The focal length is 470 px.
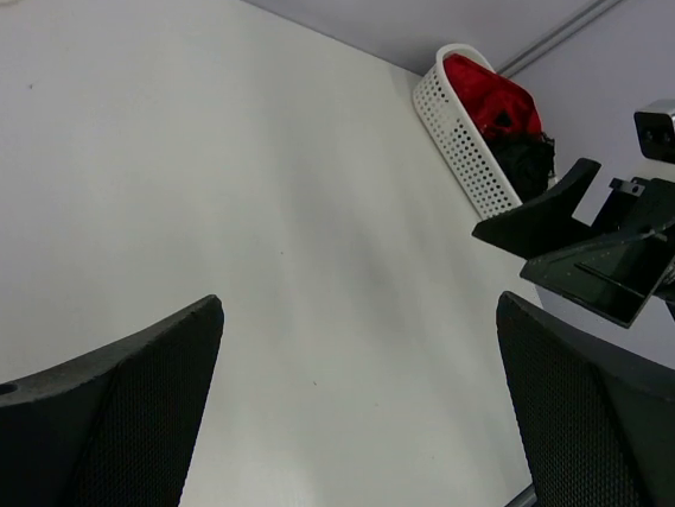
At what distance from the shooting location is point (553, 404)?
0.10 meters

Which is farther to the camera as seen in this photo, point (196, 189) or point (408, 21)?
point (408, 21)

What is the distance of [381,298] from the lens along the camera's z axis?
1.882 feet

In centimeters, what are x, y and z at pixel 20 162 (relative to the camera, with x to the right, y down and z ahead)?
(-24.4, -7.1, 36.5)

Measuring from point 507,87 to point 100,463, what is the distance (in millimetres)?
933

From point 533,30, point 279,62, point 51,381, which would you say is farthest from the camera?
point 533,30

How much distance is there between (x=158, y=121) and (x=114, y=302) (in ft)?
0.62

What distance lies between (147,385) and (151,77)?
17.71 inches

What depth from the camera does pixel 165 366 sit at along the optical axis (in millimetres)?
109

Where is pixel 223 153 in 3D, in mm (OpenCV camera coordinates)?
(-120, -106, 497)

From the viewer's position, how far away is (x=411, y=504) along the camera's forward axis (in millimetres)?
486

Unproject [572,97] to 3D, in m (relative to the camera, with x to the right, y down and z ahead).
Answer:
(0.456, -0.302, 0.869)

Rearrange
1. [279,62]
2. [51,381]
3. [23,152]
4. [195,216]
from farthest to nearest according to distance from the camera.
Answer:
[279,62] → [195,216] → [23,152] → [51,381]

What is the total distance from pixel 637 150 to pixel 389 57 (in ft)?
1.55

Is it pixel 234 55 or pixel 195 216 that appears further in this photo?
pixel 234 55

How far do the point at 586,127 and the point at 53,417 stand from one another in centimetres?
97.3

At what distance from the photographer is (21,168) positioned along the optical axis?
365 millimetres

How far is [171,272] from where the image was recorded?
0.41 metres

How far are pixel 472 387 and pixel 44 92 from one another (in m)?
0.58

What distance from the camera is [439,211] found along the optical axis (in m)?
0.73

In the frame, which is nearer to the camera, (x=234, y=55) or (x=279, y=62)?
(x=234, y=55)

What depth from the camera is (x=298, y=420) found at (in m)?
0.44

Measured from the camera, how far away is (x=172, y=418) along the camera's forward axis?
4.44 inches
